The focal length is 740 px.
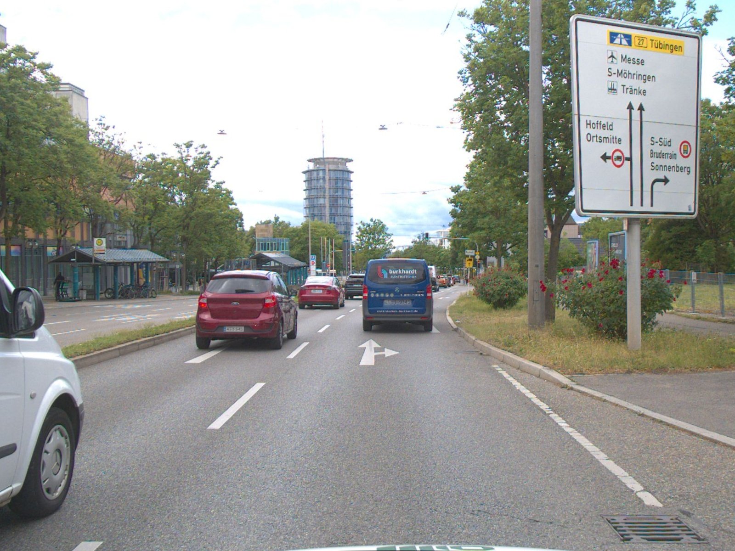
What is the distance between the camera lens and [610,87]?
11.7 metres

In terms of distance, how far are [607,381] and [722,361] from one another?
6.93 ft

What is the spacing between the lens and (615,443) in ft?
21.8

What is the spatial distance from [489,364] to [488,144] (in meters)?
8.08

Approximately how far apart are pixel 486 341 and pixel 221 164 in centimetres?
5991

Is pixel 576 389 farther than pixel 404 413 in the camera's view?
Yes

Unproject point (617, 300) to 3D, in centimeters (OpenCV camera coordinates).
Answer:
(468, 45, 1370)

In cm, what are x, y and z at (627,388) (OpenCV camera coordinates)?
(323, 134, 913)

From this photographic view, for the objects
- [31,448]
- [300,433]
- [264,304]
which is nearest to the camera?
[31,448]

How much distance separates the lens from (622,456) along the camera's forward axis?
6.23 m

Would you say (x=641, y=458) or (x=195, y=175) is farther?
(x=195, y=175)

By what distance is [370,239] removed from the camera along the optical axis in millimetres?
79845

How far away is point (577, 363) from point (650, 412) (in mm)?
2928

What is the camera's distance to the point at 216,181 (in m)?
74.1

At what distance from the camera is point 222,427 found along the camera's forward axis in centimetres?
738

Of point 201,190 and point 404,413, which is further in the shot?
point 201,190

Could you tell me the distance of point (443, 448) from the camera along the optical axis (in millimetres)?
6523

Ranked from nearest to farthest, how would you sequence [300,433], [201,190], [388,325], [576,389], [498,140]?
[300,433], [576,389], [498,140], [388,325], [201,190]

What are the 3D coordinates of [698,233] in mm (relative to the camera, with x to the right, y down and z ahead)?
(30191, -3617, 66495)

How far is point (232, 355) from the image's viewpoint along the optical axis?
13.8 meters

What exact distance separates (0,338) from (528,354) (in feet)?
30.6

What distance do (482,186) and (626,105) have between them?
19550 millimetres

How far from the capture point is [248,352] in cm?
1420
